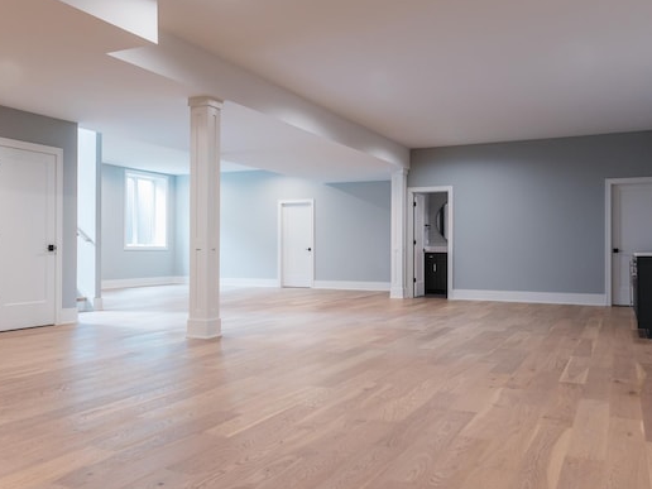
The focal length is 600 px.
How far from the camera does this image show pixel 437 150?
1041cm

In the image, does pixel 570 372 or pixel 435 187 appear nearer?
pixel 570 372

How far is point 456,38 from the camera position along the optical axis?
16.4 ft

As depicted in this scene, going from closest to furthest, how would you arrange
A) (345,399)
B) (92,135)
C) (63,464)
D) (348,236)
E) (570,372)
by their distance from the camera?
(63,464)
(345,399)
(570,372)
(92,135)
(348,236)

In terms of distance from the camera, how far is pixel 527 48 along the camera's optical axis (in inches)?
207

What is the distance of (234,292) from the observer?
11.3m

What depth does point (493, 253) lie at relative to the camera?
997 centimetres

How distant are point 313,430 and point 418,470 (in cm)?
64

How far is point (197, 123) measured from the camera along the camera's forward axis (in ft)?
17.8

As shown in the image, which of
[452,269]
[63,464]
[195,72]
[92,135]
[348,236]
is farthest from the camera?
[348,236]

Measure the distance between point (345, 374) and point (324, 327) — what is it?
2.31m

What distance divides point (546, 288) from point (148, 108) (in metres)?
6.78

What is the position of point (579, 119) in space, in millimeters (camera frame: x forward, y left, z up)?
(8188, -3432, 1698)

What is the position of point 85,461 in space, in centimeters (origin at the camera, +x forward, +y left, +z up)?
(231, 94, -85)

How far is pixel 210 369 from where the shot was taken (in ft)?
13.4

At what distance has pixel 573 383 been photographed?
3815 mm

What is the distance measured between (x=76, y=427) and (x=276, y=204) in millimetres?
10557

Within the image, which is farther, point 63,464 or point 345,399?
point 345,399

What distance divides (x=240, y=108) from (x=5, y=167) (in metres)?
2.50

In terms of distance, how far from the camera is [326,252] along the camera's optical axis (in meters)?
12.6

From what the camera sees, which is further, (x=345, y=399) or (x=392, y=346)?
(x=392, y=346)

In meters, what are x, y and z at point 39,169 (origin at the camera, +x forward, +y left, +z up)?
(6.36, 3.10, 0.81)

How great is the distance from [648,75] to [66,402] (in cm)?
609
